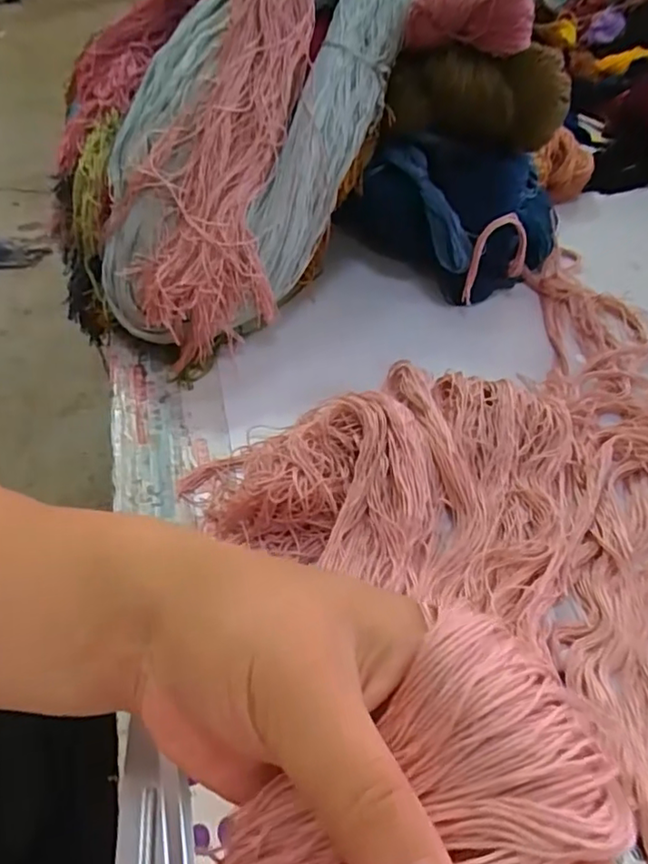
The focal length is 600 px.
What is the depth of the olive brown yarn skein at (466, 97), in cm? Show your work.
Endpoints: (385, 98), (570, 97)
Actual span: about 14.6 cm
Span in the image = sqrt((570 - 385)^2 + (98 - 97)^2) = 185 px
Depth = focal length * actual span / span in the image = 600 * 14.6 / 185 = 47.4 cm
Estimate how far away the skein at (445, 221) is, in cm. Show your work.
Endpoints: (377, 150), (541, 266)
Actual span: about 17.8 cm
Span in the image = sqrt((541 - 377)^2 + (266 - 150)^2) = 201 px
Depth = focal length * actual span / span in the image = 600 * 17.8 / 201 = 53.1 cm
